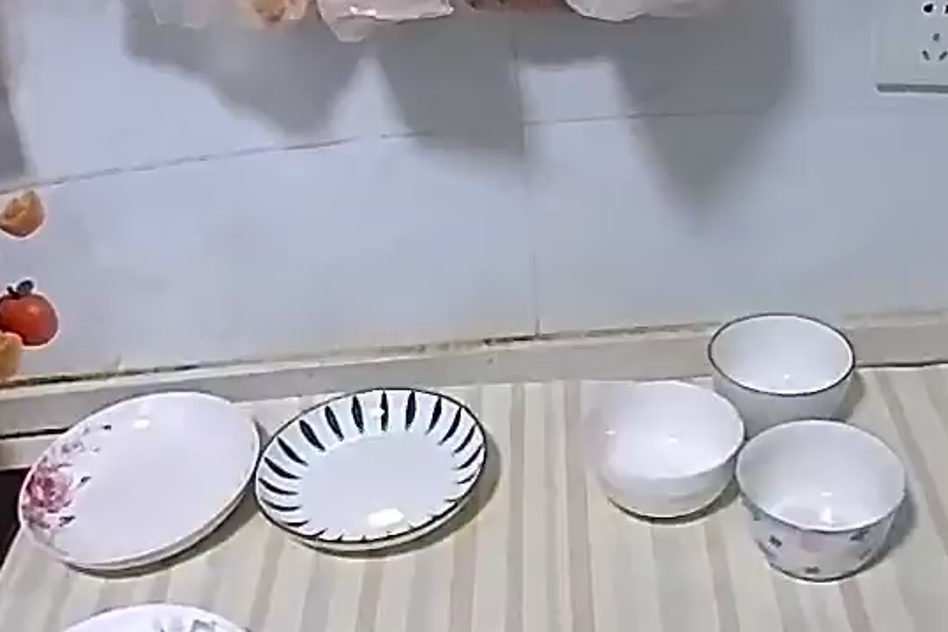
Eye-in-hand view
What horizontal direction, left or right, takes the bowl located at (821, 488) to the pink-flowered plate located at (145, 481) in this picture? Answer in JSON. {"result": "left"}
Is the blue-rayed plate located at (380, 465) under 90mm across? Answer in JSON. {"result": false}
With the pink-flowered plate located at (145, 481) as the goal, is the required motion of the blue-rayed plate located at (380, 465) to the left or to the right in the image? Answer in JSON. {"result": "left"}
